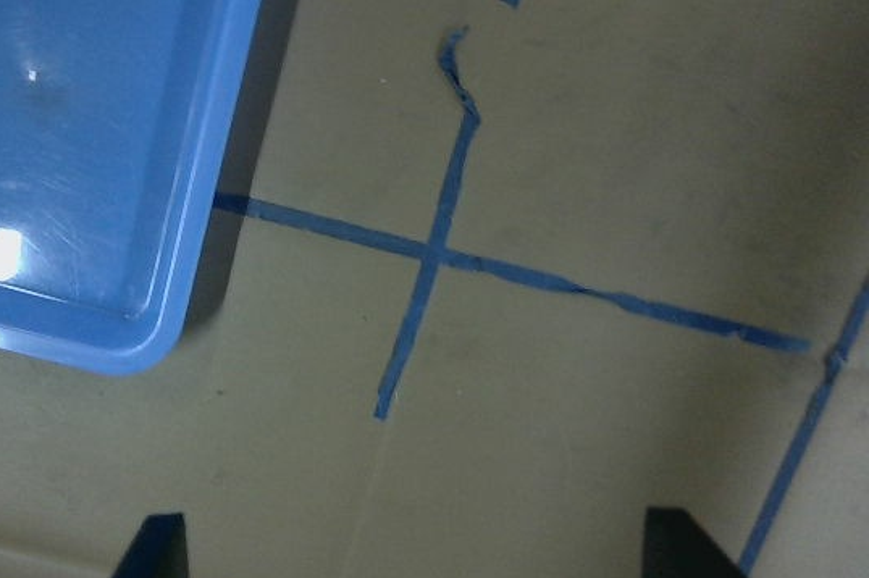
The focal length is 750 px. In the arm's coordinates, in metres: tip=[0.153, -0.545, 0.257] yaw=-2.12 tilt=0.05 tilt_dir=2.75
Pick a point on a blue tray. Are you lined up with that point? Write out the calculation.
Blue tray: at (63, 13)
Where the gripper would land: (374, 286)
Gap right in the image ≈ -0.155 m
Gap up in the image ≈ 0.146 m
Image right, in the arm's axes = (cos(yaw), sin(yaw)) = (cos(-2.12), sin(-2.12)) = (-0.522, -0.853)
Image up, in the arm's axes = (-sin(yaw), cos(yaw)) = (0.853, -0.522)
Move = gap right × image right + gap up × image up = -0.155 × (-0.522, -0.853) + 0.146 × (0.853, -0.522) = (0.205, 0.056) m
Goal = tip + move = (0.153, -0.545) + (0.205, 0.056) = (0.358, -0.489) m
Length of the move = √(0.205² + 0.056²) = 0.213 m
Lined up (within 0.02 m)? 0.213 ≥ 0.02, so no
